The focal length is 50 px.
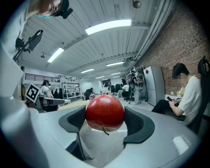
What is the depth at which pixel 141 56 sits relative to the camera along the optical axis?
8.091 ft

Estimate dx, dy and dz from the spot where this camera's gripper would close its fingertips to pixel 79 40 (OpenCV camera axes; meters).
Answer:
(-0.874, -1.466, 1.156)

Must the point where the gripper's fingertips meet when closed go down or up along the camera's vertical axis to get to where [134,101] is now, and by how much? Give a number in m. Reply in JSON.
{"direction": "down", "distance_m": 0.895}

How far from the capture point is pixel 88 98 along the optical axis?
9.330 feet

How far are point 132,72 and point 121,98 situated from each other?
2.119m

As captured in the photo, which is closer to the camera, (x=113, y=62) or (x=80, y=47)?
(x=80, y=47)

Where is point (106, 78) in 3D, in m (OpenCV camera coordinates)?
(0.169, -0.417, 5.253)

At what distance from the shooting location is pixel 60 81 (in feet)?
20.550

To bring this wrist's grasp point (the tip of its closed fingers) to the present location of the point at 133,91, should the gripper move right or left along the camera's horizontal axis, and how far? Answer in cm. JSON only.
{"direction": "right", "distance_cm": 131.2}

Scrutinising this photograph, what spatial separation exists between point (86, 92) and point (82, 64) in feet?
6.450

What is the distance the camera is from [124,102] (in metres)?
2.542

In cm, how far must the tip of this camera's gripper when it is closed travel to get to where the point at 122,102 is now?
304.3

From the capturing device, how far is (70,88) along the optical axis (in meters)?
3.453

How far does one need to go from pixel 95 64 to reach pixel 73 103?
269.3 cm

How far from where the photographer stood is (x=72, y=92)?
363.2 cm

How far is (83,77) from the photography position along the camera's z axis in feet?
16.561

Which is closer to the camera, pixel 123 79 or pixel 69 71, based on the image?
pixel 69 71

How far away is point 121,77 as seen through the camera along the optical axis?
5342mm

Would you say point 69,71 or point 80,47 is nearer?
point 80,47

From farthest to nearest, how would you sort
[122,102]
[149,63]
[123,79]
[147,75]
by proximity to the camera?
[123,79] → [122,102] → [149,63] → [147,75]

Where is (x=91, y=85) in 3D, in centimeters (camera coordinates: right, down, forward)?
(-152.9, 37.8, 546.1)

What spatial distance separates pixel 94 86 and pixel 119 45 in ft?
14.526

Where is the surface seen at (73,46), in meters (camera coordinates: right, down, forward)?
(-1.155, -1.271, 1.381)

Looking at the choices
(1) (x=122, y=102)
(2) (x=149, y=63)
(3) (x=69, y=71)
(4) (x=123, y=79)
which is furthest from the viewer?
(4) (x=123, y=79)

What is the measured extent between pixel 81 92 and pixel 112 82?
3.444 metres

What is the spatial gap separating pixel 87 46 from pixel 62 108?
7.523 ft

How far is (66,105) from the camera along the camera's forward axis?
0.985 metres
